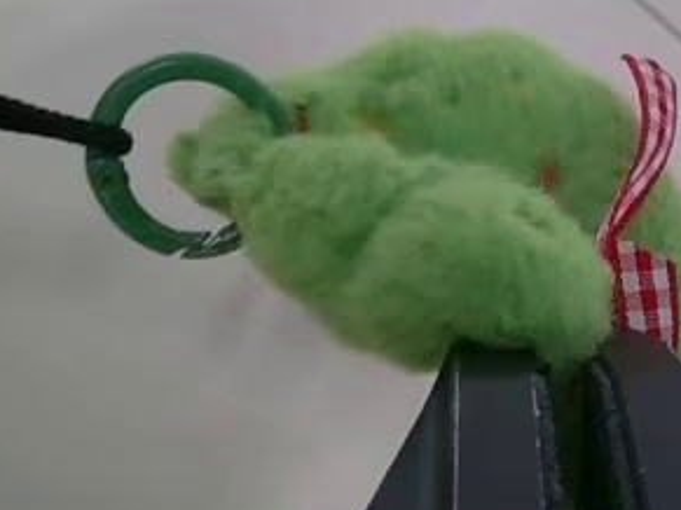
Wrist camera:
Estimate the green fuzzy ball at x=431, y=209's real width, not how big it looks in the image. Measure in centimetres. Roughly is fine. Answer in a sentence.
The true width of the green fuzzy ball at x=431, y=209 is 5 cm.
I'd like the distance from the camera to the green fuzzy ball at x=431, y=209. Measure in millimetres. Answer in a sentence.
Looking through the camera, the green fuzzy ball at x=431, y=209 is about 89 mm away.
